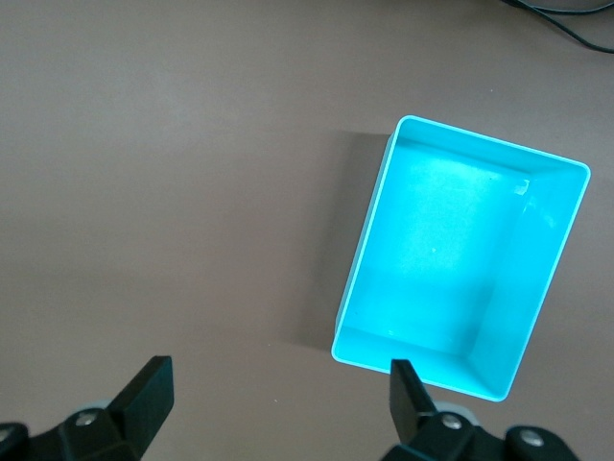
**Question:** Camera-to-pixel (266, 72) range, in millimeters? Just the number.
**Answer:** 530

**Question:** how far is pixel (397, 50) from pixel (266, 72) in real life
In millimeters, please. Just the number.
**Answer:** 189

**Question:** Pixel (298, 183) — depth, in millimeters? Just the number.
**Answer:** 551

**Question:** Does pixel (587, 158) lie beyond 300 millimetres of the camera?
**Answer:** Yes.

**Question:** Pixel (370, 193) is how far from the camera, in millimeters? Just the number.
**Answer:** 550

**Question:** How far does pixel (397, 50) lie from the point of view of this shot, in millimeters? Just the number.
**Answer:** 521

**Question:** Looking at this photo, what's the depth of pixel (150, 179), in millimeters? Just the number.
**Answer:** 554

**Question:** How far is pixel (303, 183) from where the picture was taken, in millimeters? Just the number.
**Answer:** 551

